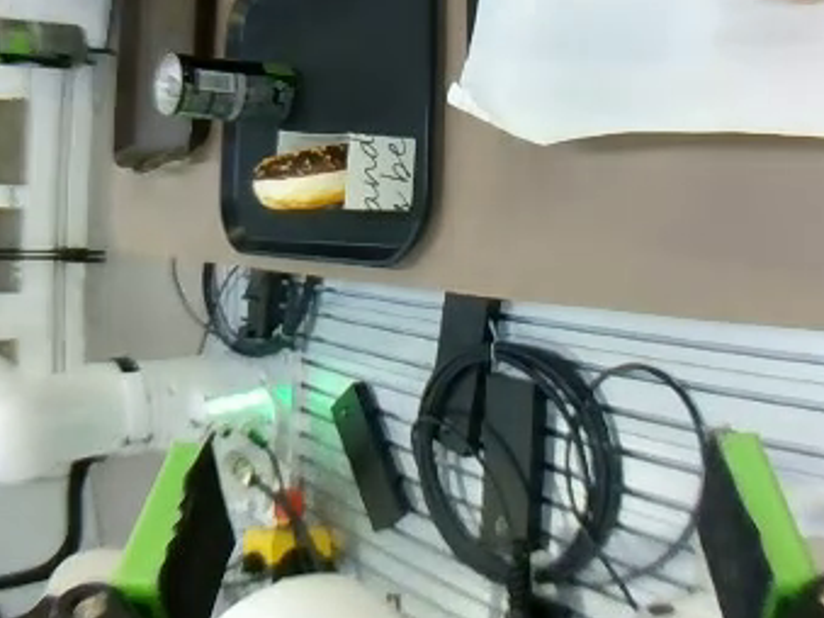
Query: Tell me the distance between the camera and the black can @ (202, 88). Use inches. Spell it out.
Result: Twenty-seven inches
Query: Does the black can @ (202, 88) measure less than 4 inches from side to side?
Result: Yes
